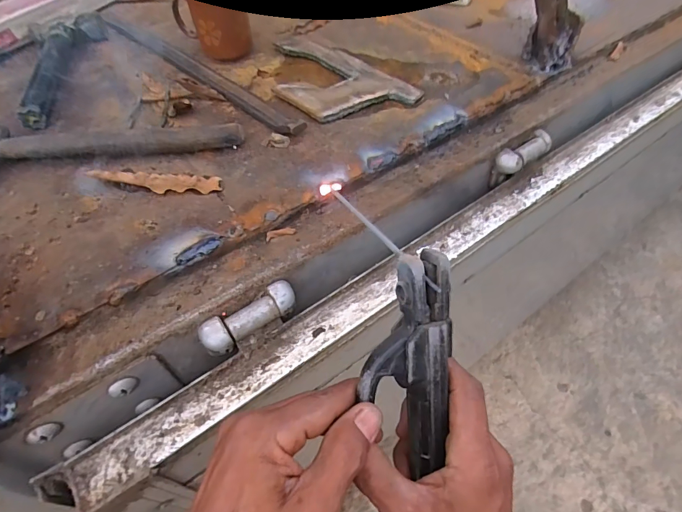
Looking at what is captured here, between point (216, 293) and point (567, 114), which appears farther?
point (567, 114)

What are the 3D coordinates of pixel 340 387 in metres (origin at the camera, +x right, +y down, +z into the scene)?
(0.000, 0.079, 0.238)

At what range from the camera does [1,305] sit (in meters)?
0.314

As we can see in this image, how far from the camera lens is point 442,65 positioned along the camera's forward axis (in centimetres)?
55.2

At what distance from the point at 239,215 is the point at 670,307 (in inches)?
79.81

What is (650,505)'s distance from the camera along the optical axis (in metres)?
1.257

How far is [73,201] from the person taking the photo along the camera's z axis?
1.286ft

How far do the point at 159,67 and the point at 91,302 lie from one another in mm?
398

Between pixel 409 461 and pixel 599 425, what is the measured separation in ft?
4.916

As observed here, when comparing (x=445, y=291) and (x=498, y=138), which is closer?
(x=445, y=291)

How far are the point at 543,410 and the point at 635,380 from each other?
1.288 feet

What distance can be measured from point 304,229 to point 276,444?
217mm

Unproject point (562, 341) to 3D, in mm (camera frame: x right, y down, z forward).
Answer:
(888, 343, 1582)

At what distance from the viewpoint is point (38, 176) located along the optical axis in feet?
1.353

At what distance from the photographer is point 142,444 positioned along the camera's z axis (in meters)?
0.308

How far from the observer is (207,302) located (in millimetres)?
327

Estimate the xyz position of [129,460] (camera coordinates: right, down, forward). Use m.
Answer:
(-0.162, 0.156, 0.302)

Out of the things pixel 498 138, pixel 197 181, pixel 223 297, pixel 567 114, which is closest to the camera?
pixel 223 297

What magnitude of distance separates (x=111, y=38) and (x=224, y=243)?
1.661 feet

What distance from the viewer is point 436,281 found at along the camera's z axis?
231 millimetres

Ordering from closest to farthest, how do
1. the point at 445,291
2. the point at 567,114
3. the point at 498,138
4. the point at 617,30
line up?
the point at 445,291
the point at 498,138
the point at 567,114
the point at 617,30

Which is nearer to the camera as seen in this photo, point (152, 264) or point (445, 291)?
point (445, 291)

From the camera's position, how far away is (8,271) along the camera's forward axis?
33.7 cm
